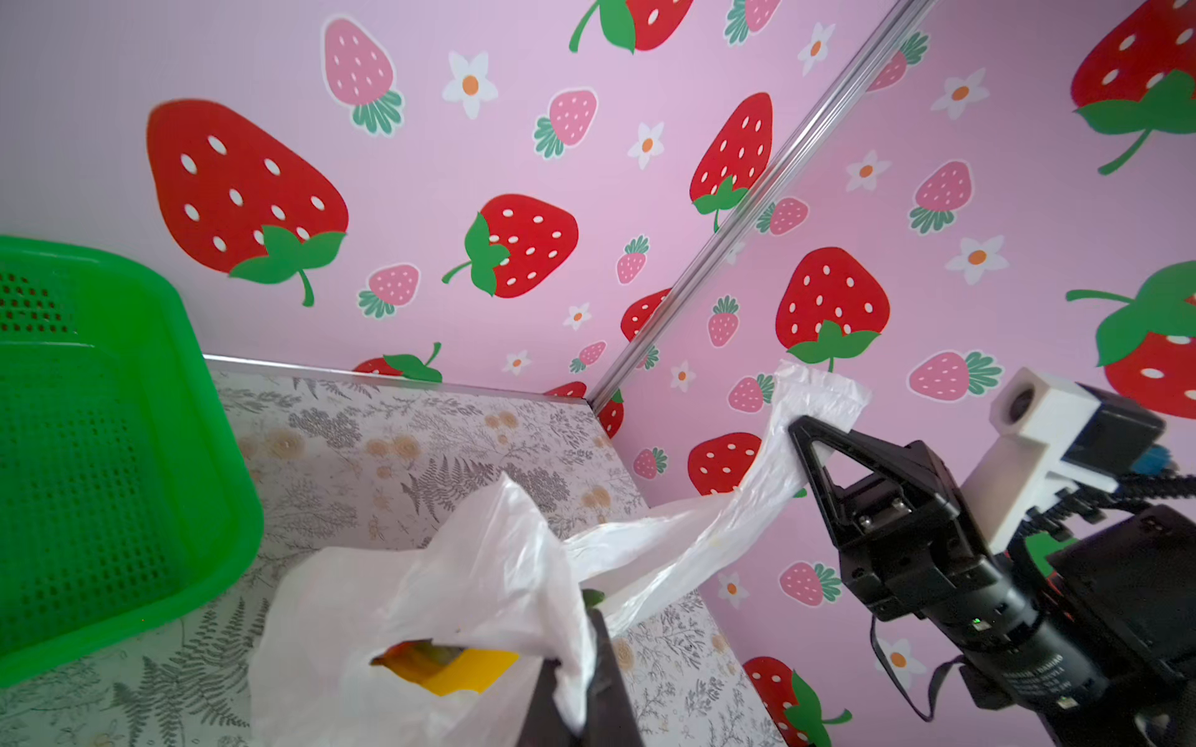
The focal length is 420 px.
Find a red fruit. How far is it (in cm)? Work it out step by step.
Pixel: (521, 239)
Endpoints: (491, 294), (542, 201)
Size in the image = sqrt((542 - 491)^2 + (294 - 201)^2) = 106 px
Real size: about 16.0 cm
Depth = focal length * real size / size in the image = 420 * 16.0 / 106 = 63.4 cm
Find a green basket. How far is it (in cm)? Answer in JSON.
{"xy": [131, 509], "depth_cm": 37.7}
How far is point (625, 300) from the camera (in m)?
0.860
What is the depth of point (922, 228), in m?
0.625
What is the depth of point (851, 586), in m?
0.243
